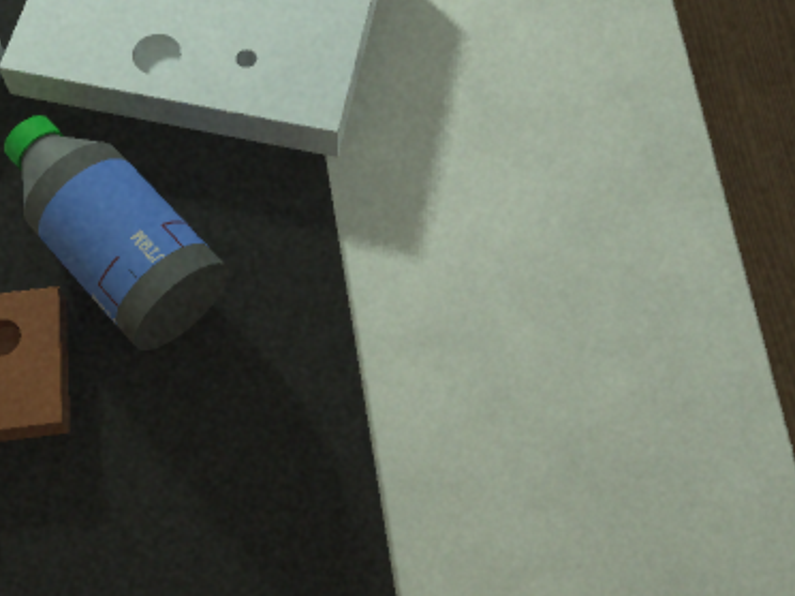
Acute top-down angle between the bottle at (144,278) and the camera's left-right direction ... 46°
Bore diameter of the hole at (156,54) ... 3 centimeters
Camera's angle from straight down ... 22°
